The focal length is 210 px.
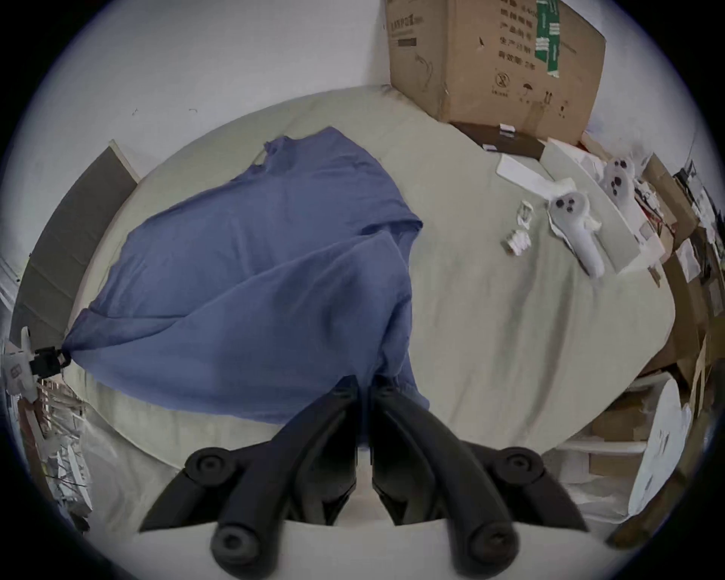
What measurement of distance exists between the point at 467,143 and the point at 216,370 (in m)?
0.510

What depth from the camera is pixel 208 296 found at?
20.3 centimetres

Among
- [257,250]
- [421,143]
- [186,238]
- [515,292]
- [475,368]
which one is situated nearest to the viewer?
[475,368]

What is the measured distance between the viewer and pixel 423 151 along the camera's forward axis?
298 mm

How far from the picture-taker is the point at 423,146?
0.309 metres

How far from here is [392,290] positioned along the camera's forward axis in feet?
0.580

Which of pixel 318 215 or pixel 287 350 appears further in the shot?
pixel 318 215

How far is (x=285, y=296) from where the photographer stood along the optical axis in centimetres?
18.5

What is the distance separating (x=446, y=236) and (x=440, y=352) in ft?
0.396

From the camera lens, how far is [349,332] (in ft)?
0.532

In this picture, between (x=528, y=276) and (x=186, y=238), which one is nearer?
(x=528, y=276)

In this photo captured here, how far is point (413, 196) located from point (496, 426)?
25.5 cm

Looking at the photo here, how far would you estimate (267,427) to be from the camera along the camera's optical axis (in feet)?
0.466

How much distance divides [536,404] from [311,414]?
0.181 m

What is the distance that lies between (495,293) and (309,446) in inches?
7.56

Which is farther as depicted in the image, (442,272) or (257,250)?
(257,250)

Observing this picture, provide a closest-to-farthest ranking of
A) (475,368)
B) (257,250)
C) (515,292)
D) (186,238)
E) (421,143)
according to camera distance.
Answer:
(475,368) < (515,292) < (257,250) < (186,238) < (421,143)

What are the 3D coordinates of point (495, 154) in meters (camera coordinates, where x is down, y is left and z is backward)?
(-0.250, -0.245, -0.293)

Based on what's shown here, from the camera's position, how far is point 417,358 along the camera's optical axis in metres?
0.159

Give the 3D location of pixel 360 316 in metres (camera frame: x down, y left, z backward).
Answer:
(0.020, 0.002, -0.164)

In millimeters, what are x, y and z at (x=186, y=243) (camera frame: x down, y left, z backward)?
(-72, 270, -252)

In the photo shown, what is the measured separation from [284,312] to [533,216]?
321 mm

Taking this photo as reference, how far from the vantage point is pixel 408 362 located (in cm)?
15.7
